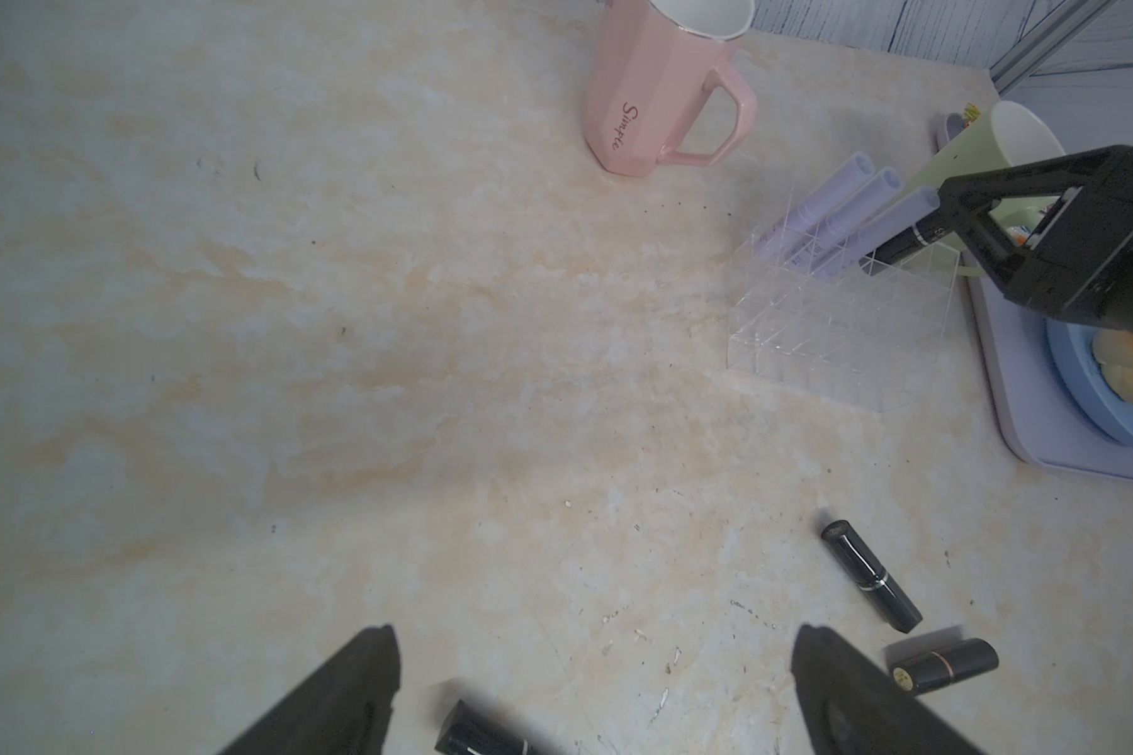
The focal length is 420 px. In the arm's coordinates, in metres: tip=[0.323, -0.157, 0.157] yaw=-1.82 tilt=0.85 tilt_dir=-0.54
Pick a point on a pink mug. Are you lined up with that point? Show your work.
Pink mug: pixel (666, 48)
Spot straight below the gripper: (502, 591)
Error right in the picture ≈ 0.062 m
Error up in the picture ≈ 0.263 m
Picture right, in the arm's axes = (cos(yaw), sin(yaw)) = (cos(-1.82), sin(-1.82)) = (-0.247, -0.969)
Picture up, in the arm's axes = (-sin(yaw), cos(yaw)) = (0.969, -0.247)
Move = error right * picture right + error up * picture up = 0.062 * (-0.247, -0.969) + 0.263 * (0.969, -0.247) = (0.240, -0.125) m
New position = tip + move = (0.323, -0.157) + (0.240, -0.125) = (0.563, -0.282) m
Distance to move = sqrt(0.240^2 + (-0.125)^2) = 0.271 m
Lined up (within 0.02 m)? 0.271 >= 0.02, so no
